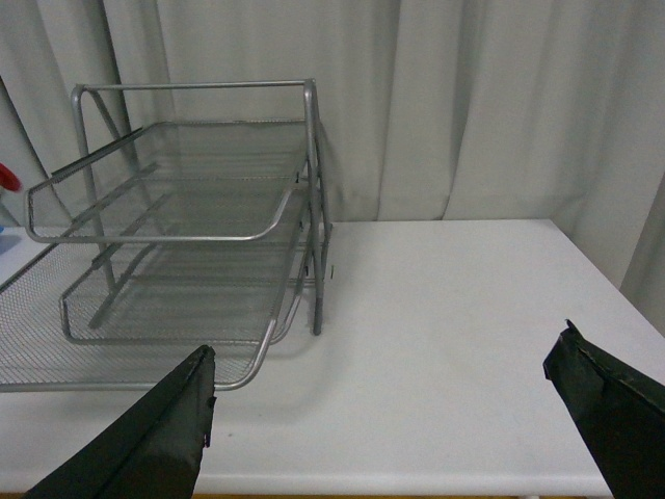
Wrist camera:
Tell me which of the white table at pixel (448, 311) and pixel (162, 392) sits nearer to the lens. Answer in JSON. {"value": "pixel (162, 392)"}
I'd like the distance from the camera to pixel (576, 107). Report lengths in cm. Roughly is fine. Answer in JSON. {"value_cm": 59}
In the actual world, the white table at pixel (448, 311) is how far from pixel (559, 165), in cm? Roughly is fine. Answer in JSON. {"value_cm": 32}
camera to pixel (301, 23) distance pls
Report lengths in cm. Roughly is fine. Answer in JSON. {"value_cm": 54}
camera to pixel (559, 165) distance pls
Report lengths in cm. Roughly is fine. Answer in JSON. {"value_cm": 64}
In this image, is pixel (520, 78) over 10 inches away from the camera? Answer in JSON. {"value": true}
